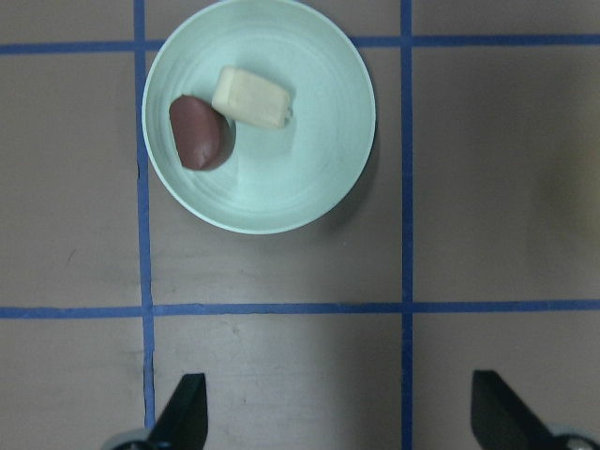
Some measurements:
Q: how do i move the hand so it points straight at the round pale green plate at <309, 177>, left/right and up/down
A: Left by 0.006 m, up by 0.077 m.
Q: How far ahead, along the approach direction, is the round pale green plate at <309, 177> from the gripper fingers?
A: About 0.243 m.
